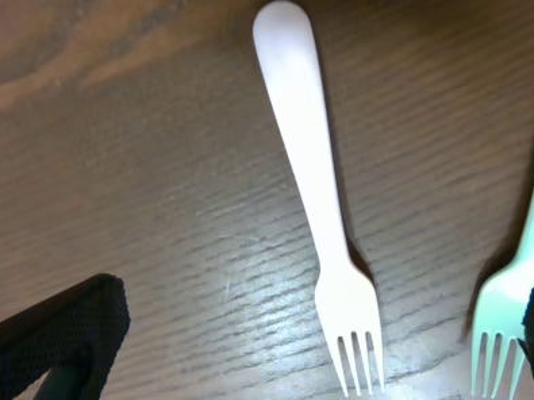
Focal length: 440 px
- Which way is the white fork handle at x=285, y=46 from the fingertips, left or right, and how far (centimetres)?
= left by 1.4
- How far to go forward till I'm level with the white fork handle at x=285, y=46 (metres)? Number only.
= 0.097
